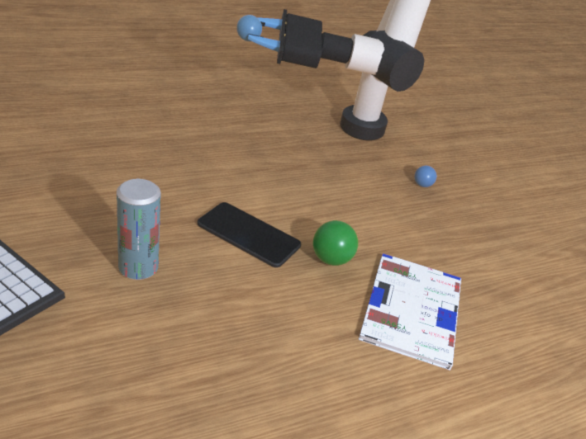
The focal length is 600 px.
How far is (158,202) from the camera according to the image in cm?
75.2

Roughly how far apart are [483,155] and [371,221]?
384 millimetres

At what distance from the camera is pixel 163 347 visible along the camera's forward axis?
73.0 centimetres

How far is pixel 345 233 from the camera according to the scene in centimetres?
86.1

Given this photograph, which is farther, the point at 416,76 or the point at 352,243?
the point at 416,76

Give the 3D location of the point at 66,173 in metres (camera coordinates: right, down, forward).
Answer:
(-0.364, -0.074, 0.972)

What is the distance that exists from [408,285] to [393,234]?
0.417ft

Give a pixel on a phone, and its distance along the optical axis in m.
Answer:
(250, 234), 0.912 m

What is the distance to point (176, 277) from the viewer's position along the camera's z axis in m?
0.827

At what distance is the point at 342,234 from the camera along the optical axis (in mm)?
859

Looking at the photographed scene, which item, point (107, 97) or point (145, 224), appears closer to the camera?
point (145, 224)

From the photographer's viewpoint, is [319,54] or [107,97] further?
[107,97]

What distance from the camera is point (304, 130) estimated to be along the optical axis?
1207mm

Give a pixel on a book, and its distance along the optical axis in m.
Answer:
(413,311), 0.835 m

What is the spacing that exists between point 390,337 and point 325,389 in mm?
125

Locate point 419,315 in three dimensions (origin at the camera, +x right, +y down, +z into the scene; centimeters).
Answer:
(17.4, 13.3, 83.1)

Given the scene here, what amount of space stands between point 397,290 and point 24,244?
1.717ft

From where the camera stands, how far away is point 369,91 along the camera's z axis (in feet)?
3.836

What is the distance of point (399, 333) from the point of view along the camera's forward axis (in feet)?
2.618

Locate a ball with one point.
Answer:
(249, 26)
